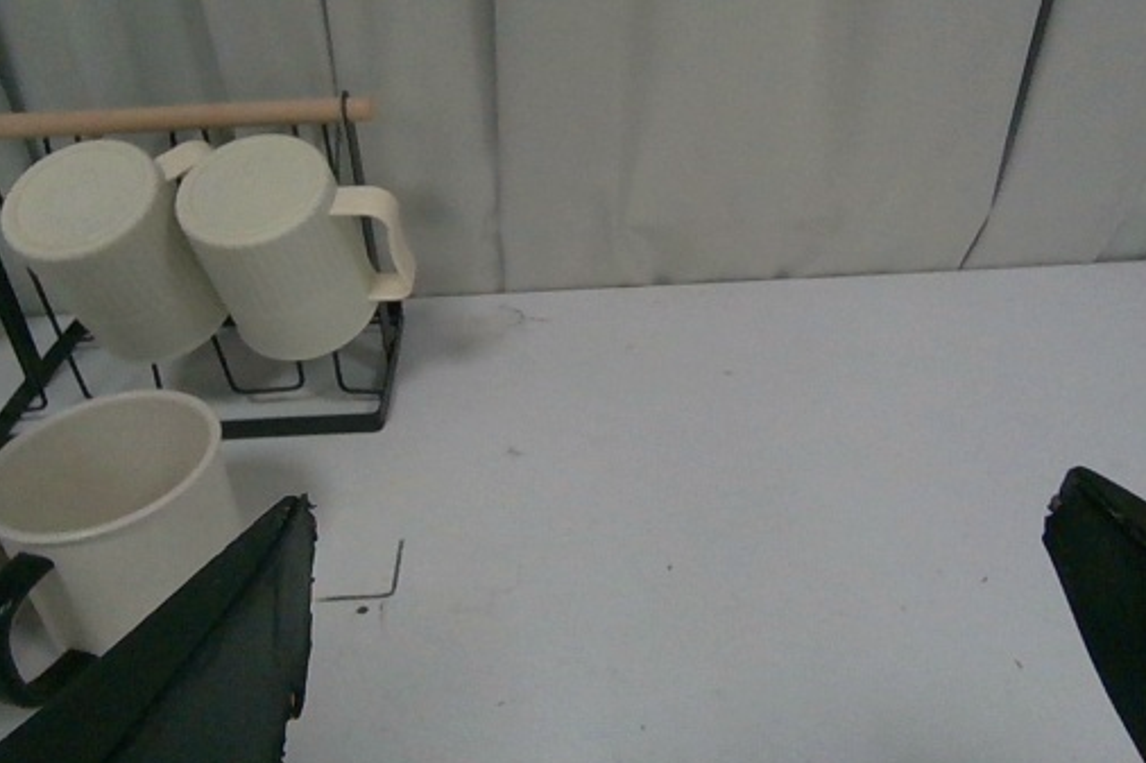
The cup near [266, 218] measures 3.8 inches across.
